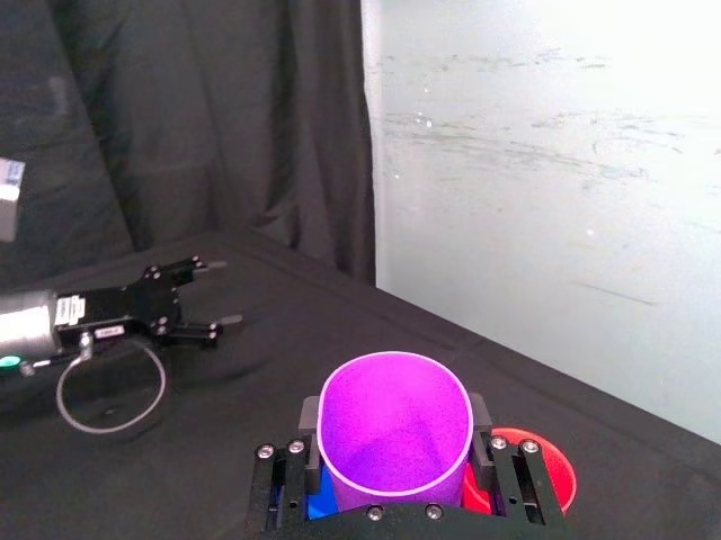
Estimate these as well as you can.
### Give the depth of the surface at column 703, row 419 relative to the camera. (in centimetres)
~64 cm

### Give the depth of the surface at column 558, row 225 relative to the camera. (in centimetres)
~71 cm

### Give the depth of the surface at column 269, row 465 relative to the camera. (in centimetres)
~15 cm

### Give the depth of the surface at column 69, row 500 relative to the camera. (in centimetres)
~35 cm

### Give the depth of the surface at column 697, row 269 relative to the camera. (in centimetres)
~58 cm

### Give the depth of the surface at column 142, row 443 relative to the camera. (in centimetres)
~39 cm

